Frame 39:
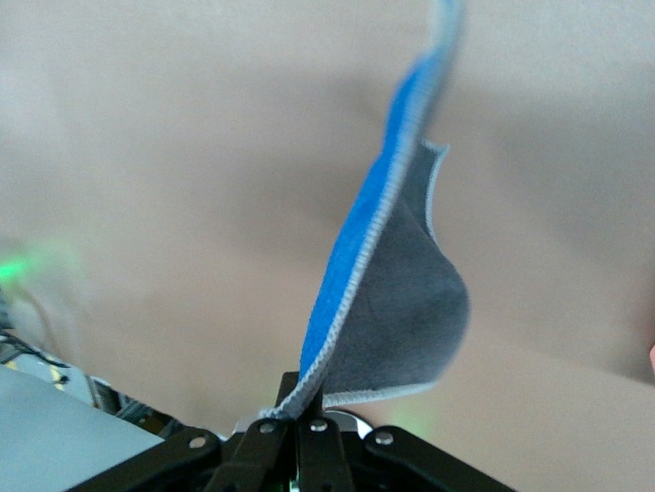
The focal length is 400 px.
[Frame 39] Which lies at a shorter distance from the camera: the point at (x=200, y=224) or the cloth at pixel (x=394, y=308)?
the cloth at pixel (x=394, y=308)

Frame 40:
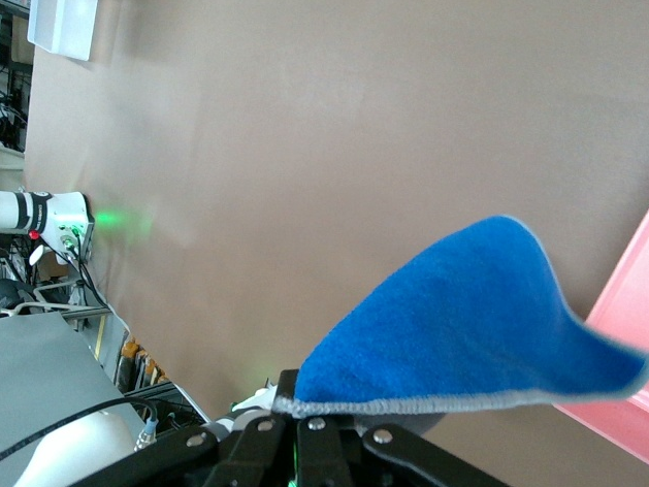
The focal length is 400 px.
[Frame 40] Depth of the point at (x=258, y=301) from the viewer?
approximately 0.800 m

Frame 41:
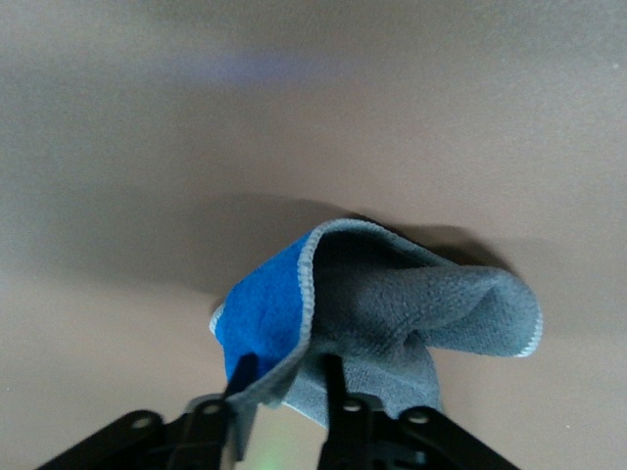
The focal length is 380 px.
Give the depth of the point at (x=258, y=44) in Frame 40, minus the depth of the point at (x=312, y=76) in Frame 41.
0.673 m

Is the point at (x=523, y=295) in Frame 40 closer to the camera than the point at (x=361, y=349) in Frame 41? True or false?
false

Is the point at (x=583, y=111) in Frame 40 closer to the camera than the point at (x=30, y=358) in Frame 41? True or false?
false

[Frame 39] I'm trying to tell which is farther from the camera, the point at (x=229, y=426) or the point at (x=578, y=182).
the point at (x=229, y=426)

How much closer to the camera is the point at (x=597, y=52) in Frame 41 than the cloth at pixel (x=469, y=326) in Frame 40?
0.071 m

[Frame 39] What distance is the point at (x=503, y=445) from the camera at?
approximately 0.587 m

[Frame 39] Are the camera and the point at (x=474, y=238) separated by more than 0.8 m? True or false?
false

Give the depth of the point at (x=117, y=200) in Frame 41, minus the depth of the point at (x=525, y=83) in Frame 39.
-0.229 m

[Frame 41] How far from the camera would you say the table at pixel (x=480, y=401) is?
approximately 0.210 m

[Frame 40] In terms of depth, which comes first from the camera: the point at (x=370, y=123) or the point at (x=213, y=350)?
the point at (x=370, y=123)

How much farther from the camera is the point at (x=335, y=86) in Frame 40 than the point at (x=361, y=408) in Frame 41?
0.557 m

